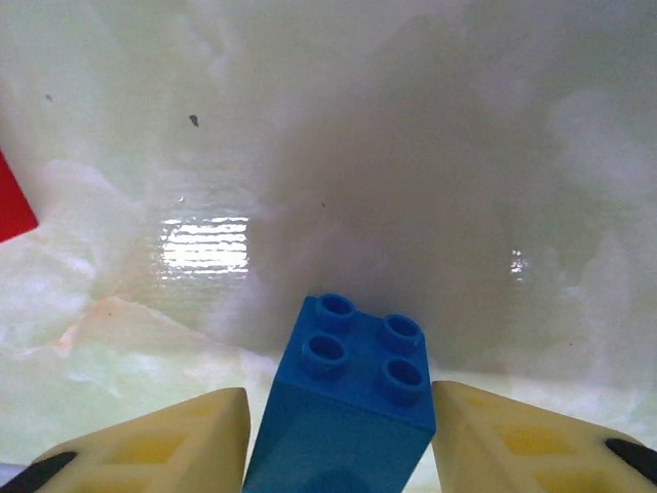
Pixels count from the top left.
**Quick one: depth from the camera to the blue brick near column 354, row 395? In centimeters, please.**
7.6 centimeters

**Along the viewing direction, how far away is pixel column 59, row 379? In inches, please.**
5.0 inches

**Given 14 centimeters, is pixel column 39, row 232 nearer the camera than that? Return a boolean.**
true

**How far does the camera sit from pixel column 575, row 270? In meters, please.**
0.089 meters

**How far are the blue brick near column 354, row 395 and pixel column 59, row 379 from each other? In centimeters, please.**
10.6 centimeters

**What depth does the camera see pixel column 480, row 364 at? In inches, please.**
4.0 inches

